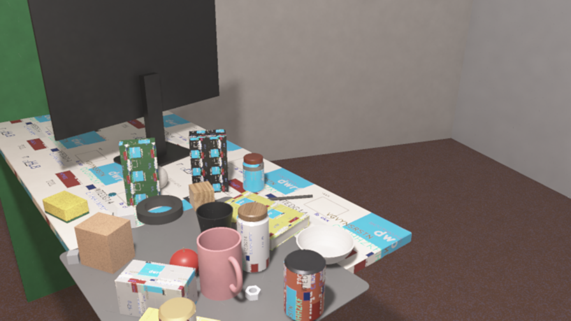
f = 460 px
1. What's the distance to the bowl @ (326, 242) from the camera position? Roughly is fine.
41 inches.
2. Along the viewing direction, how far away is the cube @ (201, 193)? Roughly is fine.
46 inches.
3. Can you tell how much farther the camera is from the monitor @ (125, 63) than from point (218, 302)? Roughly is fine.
19 inches.
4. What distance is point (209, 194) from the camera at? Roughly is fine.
46 inches.
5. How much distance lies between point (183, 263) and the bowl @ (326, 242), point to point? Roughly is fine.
13 inches.
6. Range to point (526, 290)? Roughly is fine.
89 inches.
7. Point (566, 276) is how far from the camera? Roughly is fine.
93 inches.
